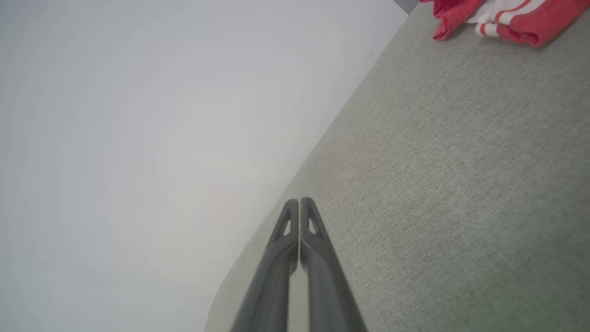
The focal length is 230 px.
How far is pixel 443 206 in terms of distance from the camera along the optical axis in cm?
16.1

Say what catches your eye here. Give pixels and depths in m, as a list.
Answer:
- garment [530, 23]: 0.141 m

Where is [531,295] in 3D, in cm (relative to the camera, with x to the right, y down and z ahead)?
(11.9, 6.5, 10.7)

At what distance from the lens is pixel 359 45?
1.623 ft

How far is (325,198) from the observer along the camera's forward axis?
29.9 centimetres

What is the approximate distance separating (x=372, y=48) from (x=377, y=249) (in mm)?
461

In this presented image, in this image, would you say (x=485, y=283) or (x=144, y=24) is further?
(x=144, y=24)

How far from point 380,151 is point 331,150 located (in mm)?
116

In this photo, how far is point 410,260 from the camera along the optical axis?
0.545 feet

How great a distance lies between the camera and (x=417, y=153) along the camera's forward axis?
0.20 metres

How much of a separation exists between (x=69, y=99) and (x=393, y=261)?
0.60 m

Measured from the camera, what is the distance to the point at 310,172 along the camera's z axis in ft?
1.29

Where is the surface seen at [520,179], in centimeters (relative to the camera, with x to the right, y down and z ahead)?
(13.2, 0.8, 12.8)

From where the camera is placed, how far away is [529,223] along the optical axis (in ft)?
0.39

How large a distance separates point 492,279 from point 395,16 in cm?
54.1

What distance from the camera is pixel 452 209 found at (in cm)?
15.5

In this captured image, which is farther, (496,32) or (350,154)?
(350,154)

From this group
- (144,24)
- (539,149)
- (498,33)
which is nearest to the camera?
(539,149)
